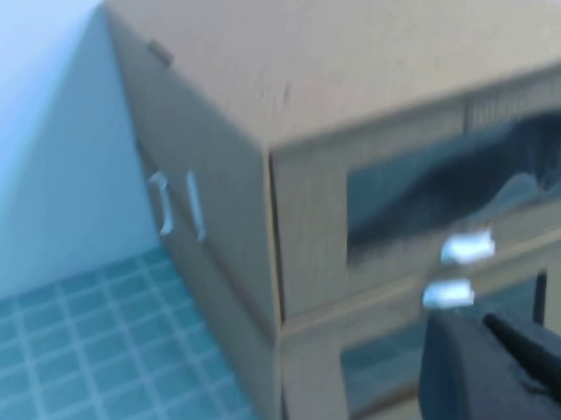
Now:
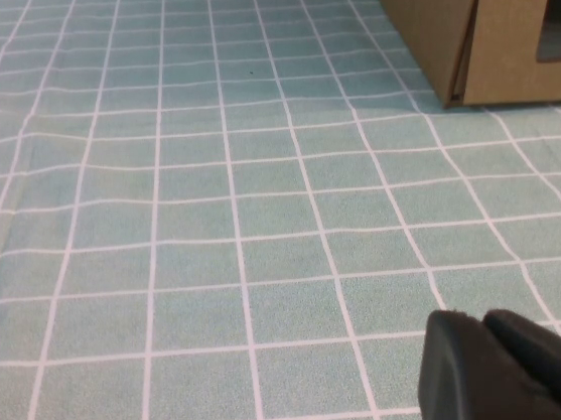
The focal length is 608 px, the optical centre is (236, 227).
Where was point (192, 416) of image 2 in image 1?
out of view
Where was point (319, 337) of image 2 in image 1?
out of view
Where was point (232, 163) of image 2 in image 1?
out of view
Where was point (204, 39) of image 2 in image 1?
[32, 414]
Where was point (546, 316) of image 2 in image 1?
out of view
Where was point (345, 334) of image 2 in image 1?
out of view
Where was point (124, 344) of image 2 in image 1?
out of view
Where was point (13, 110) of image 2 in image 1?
out of view
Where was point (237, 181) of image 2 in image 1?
out of view
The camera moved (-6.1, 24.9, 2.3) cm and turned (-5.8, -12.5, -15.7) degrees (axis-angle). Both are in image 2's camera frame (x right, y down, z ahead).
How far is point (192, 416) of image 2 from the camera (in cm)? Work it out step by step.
Match in image 1: out of view, so can't triangulate
Depth ~ 26.0 cm
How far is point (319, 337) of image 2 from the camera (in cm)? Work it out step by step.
Match in image 1: out of view, so can't triangulate
Depth ~ 29.2 cm
